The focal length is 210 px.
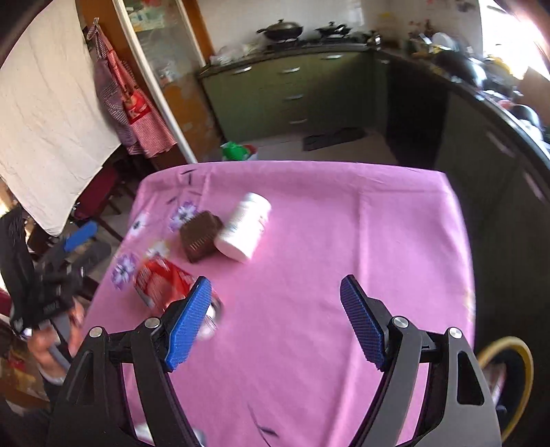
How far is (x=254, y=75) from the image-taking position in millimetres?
1243

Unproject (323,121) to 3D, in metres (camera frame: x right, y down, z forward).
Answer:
(0.406, -0.849, 1.514)

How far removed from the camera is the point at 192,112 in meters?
1.217

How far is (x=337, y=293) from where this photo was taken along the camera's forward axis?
8.60 inches

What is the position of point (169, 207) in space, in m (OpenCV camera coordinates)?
(-0.202, -0.038, 0.378)

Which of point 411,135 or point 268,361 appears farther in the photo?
point 411,135

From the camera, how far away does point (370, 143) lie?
142.7 cm

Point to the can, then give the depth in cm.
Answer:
(162, 280), 21.4 cm

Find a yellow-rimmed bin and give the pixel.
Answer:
(509, 378)

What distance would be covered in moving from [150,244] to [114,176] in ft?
5.023

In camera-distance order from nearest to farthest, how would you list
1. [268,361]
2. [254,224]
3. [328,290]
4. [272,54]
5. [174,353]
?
[174,353]
[268,361]
[328,290]
[254,224]
[272,54]

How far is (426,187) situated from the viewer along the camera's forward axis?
248 mm

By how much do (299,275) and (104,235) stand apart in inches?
78.56

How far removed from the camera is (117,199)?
189.9cm

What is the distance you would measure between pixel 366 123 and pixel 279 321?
1.760 meters

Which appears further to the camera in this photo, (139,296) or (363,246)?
(139,296)

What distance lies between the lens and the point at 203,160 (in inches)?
54.09

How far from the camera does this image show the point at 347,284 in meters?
0.104

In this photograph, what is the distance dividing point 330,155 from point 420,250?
4.461 ft
